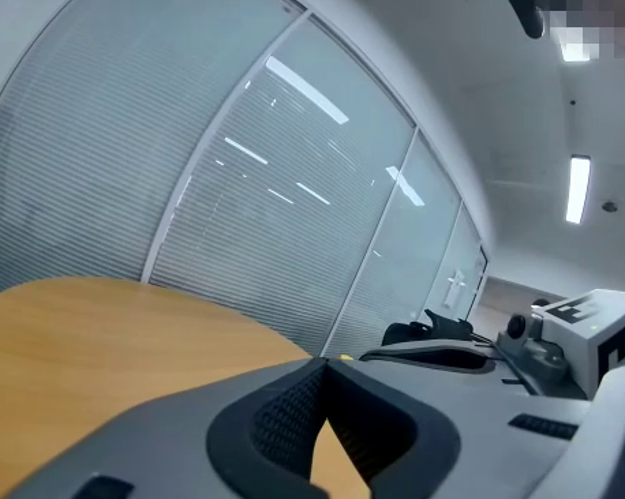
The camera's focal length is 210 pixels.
- estimated depth of the spot at [183, 351]: 46.5 centimeters
- farther from viewpoint the spot at [344, 270] vs the spot at [475, 227]: the spot at [475, 227]
- depth offset the spot at [299, 162] relative to the spot at [419, 368]: 89.4 centimeters
- greater camera distance (the spot at [481, 312], the spot at [253, 139]): the spot at [481, 312]
- Euclidean the spot at [344, 270]–the spot at [481, 312]: 402.7 centimeters
- direct distance the spot at [475, 227]–the spot at [253, 139]: 270.5 centimeters
